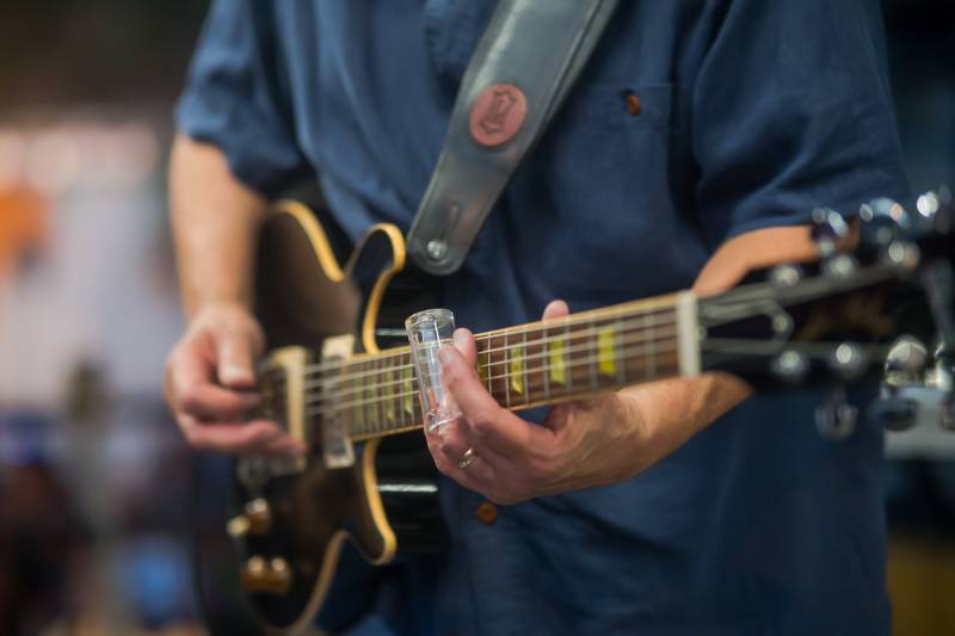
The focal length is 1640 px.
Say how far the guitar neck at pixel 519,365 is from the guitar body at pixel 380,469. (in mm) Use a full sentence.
Measured in 3D, the distance from the guitar neck at pixel 519,365 to the guitar body at pixel 380,469 is 195 mm.
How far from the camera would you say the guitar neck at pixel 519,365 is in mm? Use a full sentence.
The photo places the guitar neck at pixel 519,365 at a depth of 971 mm.
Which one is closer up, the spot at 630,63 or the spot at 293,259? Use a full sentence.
Of the spot at 630,63 and the spot at 293,259, nearest the camera position is the spot at 630,63.
